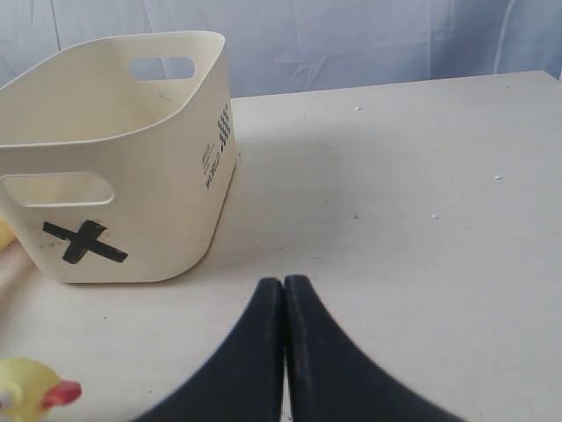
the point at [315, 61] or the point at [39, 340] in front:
point at [39, 340]
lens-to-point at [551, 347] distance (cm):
29.2
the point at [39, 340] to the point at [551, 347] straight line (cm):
36.2
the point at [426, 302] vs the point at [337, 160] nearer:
point at [426, 302]
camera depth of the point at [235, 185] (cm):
47.3
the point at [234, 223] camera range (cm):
42.0
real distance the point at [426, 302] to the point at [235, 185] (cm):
23.4
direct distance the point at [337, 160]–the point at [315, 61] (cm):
29.8
